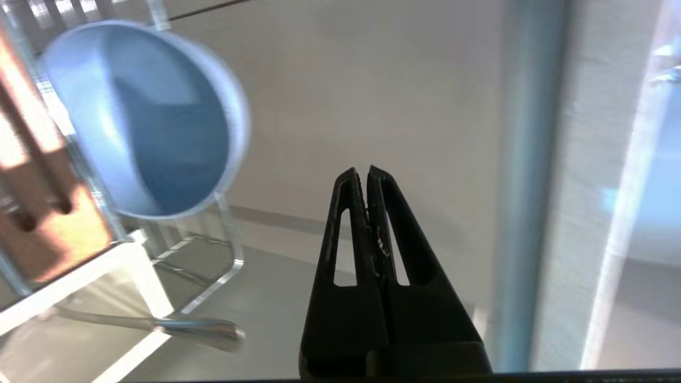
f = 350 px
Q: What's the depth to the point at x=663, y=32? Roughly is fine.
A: Approximately 16cm.
